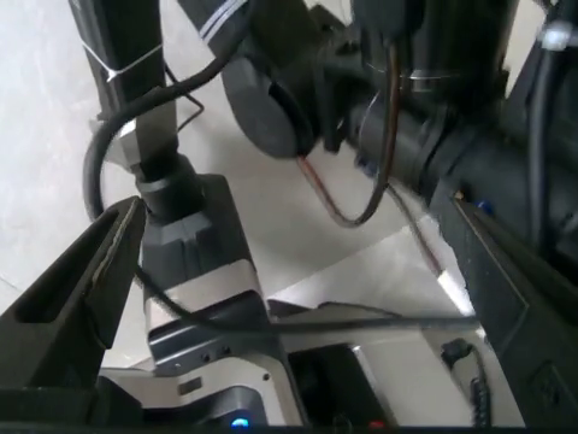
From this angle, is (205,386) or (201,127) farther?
(201,127)

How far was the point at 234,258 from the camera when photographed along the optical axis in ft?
2.097

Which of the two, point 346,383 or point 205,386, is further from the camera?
point 346,383

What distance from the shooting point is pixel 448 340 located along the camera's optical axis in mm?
784

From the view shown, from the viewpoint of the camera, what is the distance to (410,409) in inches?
29.52

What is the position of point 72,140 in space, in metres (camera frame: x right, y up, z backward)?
(-0.442, 0.156, -0.774)

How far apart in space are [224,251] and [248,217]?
35.1 cm

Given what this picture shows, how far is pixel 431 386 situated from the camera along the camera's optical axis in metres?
0.749

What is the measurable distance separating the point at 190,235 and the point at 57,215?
0.403 metres

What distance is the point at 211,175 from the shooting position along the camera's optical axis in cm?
81.9

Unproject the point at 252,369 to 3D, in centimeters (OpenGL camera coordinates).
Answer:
(-4.9, -20.0, -51.4)

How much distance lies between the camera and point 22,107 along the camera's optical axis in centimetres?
71.4

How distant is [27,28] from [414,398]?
95.8cm

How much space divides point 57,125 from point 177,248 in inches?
14.26

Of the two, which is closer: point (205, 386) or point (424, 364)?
point (205, 386)

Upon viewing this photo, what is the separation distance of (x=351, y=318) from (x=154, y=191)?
17.86 inches

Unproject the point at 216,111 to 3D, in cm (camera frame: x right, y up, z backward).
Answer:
(-15.6, 22.4, -82.8)

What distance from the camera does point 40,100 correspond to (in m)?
0.713

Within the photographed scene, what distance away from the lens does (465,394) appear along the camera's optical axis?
2.342 feet

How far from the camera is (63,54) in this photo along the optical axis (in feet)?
2.218

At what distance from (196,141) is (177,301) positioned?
0.408m
